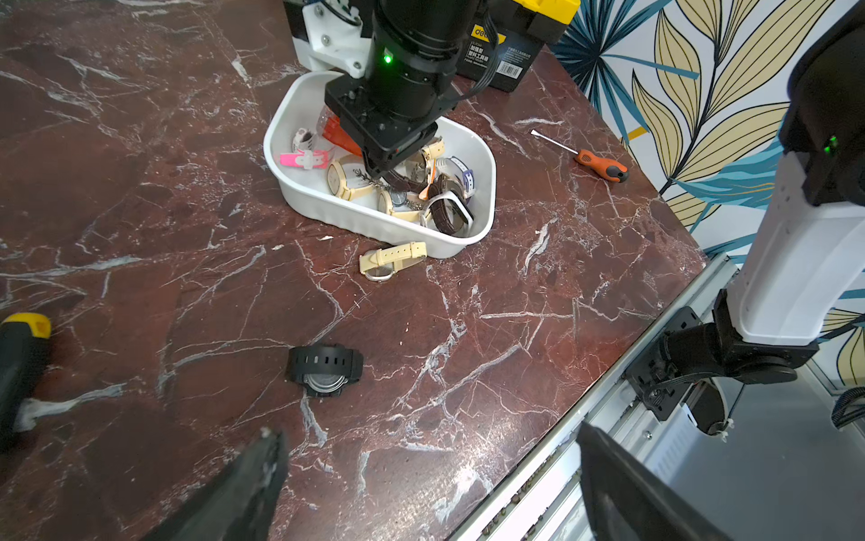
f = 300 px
Is the white storage box @ (355, 219) less than 10 cm from the gripper's fingertips? Return a boolean.
False
